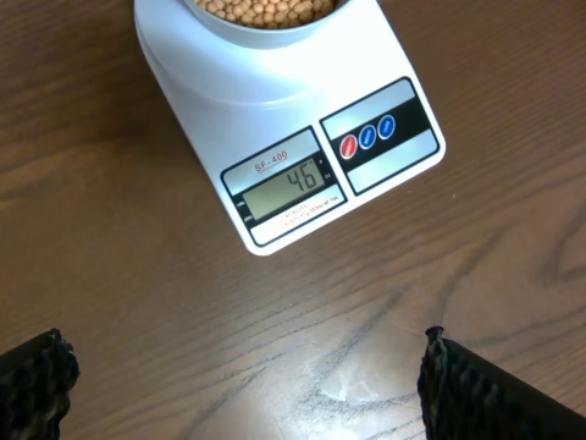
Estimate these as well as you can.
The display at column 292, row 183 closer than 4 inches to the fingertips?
No.
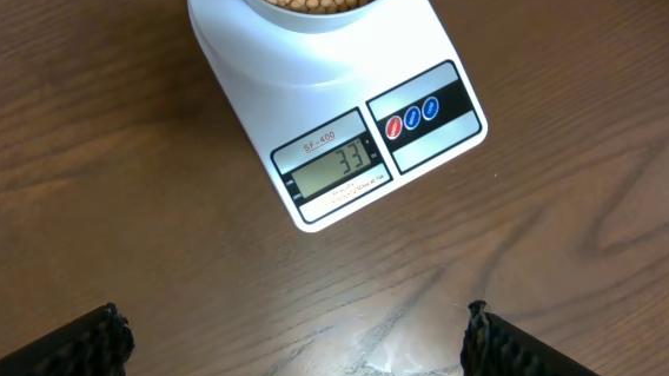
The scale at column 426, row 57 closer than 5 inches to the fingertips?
No.
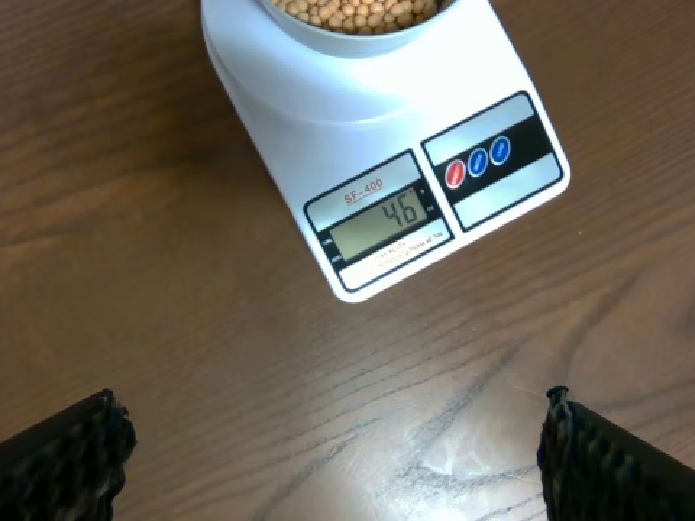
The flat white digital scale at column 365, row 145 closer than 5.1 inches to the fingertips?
No.
